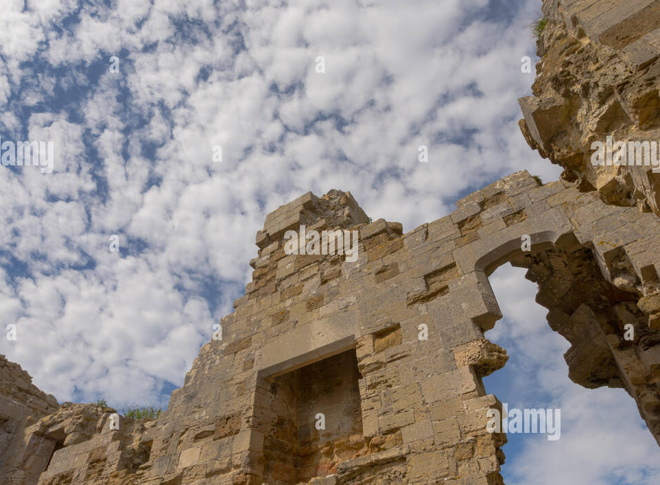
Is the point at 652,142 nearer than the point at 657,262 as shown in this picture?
Yes

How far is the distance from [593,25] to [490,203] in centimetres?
306

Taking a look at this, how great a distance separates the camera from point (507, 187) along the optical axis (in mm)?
5900

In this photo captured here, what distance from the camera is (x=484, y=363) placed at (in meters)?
4.68

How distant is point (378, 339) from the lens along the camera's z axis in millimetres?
5691

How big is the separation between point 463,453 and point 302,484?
70.0 inches

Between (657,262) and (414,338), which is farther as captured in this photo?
(414,338)

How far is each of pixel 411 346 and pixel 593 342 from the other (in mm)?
2622

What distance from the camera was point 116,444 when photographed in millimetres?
7438

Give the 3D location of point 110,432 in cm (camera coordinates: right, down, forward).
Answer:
(-365, 316, 782)

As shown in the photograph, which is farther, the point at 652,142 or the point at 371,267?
the point at 371,267

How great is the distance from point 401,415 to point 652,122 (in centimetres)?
344

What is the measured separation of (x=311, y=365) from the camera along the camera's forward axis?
6974 millimetres

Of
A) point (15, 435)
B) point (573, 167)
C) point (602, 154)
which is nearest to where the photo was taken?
point (602, 154)

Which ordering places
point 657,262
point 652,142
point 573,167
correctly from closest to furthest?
1. point 652,142
2. point 573,167
3. point 657,262

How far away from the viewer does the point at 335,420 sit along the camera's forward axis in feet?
20.0

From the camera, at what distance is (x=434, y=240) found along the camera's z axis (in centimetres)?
610

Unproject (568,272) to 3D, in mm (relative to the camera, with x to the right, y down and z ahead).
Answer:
(3022, 394, 6220)

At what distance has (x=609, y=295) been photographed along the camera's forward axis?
20.5ft

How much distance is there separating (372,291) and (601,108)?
3683 mm

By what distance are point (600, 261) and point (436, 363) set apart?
1865mm

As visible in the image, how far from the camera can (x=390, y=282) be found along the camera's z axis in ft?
20.0

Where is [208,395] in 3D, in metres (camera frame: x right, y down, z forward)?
(-1.72, 2.17, 6.73)
